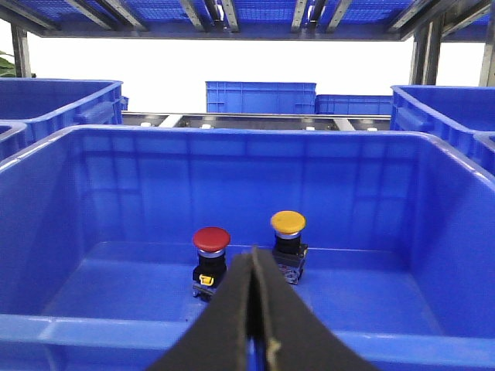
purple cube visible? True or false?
False
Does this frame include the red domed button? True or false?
True
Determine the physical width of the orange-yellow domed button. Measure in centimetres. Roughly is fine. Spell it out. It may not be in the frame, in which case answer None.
Four centimetres
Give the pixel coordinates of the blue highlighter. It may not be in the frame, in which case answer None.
None
